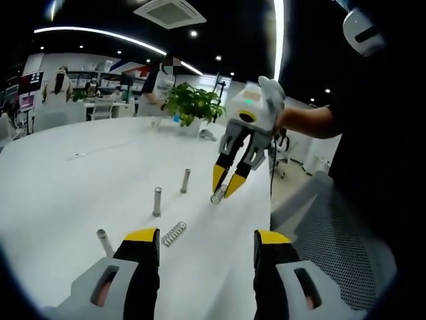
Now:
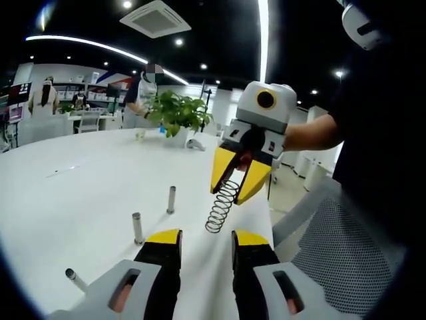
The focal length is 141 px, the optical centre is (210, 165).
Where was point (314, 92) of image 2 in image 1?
[327, 90]
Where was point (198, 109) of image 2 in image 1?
[212, 101]
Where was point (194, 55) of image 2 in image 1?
[208, 46]
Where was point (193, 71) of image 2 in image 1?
[208, 62]
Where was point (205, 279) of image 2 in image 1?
[209, 246]
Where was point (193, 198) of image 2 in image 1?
[203, 181]
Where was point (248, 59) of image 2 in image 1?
[263, 53]
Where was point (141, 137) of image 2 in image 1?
[156, 126]
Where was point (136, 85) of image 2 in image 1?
[154, 76]
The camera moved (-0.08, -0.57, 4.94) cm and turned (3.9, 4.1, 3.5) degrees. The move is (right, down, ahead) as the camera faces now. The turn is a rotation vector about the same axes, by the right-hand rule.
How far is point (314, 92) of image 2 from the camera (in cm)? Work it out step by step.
Match in image 1: (327, 90)
Lens distortion: too large to triangulate
Depth: about 289.0 cm
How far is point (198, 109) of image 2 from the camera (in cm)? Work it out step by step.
Match in image 1: (212, 101)
Lens distortion: too large to triangulate
Depth: about 77.7 cm
